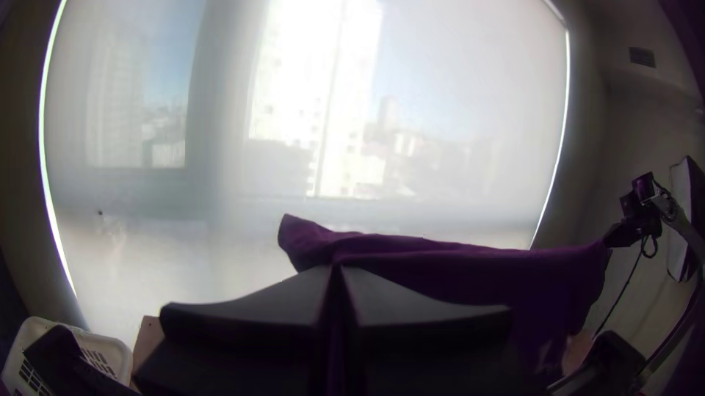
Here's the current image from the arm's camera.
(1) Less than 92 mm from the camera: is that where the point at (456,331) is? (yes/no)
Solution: yes
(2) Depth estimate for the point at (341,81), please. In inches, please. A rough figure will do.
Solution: 20 in
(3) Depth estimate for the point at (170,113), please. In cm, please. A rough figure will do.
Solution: 43 cm
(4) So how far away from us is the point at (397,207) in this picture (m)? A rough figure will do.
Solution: 0.65 m
